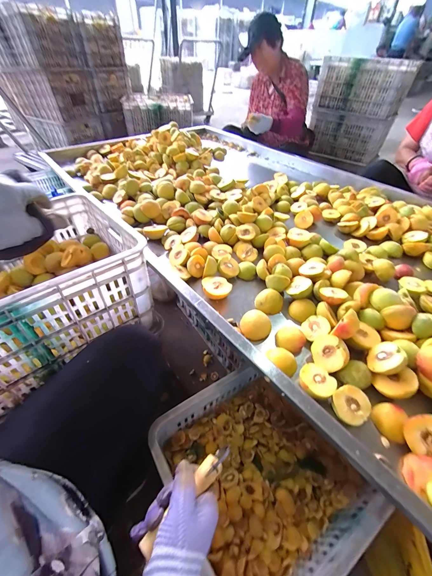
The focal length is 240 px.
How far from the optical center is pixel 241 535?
47.2 centimetres

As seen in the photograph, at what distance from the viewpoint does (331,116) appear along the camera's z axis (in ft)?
5.488

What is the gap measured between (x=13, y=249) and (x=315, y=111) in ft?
6.800

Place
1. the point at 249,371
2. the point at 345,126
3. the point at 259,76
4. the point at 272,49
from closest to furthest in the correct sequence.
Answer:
the point at 249,371
the point at 272,49
the point at 259,76
the point at 345,126

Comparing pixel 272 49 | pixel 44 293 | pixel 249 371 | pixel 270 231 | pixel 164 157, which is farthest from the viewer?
pixel 272 49

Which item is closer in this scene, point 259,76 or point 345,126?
point 259,76

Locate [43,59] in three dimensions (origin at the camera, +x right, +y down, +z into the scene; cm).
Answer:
(-98.1, -129.6, 137.3)

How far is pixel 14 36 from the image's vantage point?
133.4cm

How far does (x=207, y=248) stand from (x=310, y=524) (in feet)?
2.248

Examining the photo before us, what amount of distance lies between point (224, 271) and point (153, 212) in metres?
0.381

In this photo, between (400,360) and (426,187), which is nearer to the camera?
(400,360)

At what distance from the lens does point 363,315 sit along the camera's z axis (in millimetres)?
542

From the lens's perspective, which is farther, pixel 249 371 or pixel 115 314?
pixel 249 371

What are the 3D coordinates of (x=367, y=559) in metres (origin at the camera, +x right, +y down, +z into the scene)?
(0.336, 0.601, 0.536)

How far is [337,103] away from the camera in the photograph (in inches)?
63.21

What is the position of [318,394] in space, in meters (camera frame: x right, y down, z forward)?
(0.175, 0.183, 0.414)

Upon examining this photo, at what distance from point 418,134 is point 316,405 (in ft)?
4.726

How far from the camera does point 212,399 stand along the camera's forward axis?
0.588 m

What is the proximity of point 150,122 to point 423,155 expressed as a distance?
1755 millimetres

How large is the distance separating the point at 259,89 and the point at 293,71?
24.5cm

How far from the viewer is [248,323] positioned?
0.525m

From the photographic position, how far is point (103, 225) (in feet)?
2.107

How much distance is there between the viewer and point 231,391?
2.074ft
